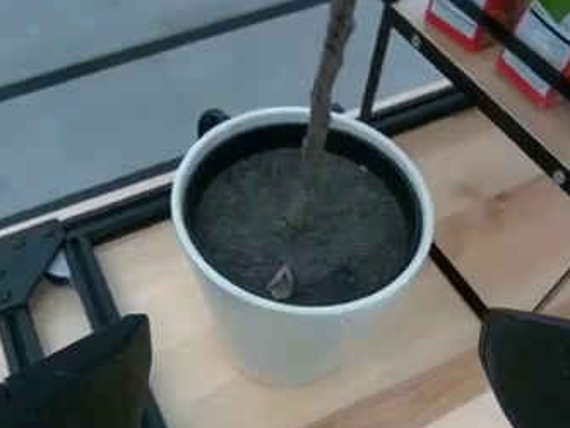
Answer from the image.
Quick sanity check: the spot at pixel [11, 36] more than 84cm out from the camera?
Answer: Yes
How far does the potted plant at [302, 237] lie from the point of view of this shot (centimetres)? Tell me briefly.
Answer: 29.3cm from the camera.
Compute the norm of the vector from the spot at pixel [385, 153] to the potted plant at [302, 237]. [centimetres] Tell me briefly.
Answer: Around 6.9cm, point to point.
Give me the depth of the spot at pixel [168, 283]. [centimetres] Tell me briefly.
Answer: Around 40.1cm.
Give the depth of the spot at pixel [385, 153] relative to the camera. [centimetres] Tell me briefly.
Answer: 31.3cm from the camera.
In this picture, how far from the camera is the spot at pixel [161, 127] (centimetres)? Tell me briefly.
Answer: The camera is 165.3cm from the spot at pixel [161, 127].
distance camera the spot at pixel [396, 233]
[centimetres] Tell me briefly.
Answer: The camera is 29.7cm from the spot at pixel [396, 233].
